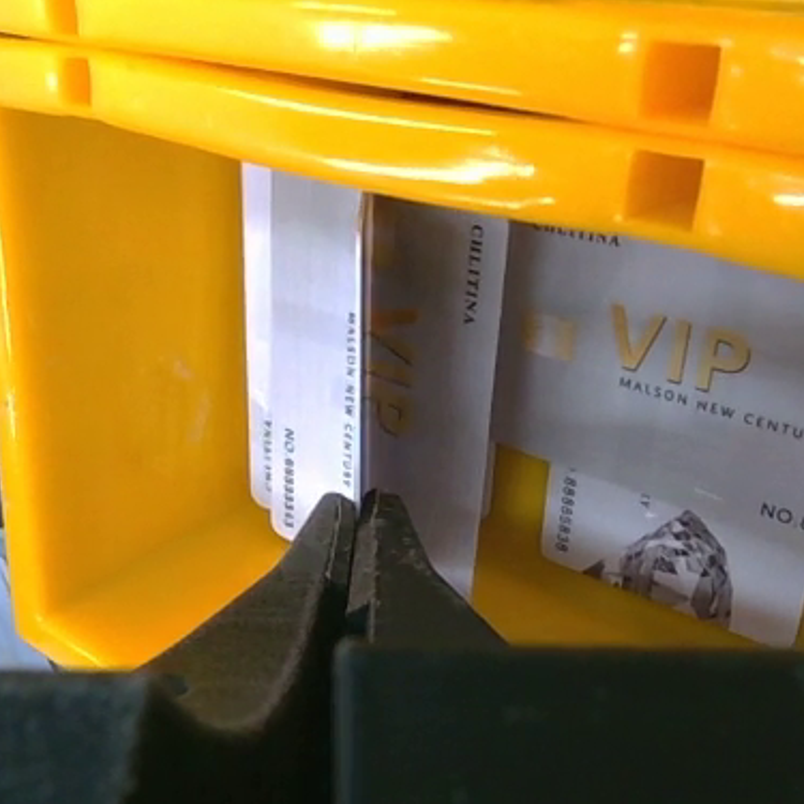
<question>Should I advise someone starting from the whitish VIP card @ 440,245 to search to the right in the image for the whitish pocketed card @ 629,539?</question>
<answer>yes</answer>
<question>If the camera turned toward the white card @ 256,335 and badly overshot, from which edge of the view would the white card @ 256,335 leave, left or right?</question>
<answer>right</answer>
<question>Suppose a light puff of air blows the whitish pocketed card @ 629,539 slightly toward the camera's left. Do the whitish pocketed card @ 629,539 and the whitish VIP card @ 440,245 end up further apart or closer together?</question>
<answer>closer together</answer>
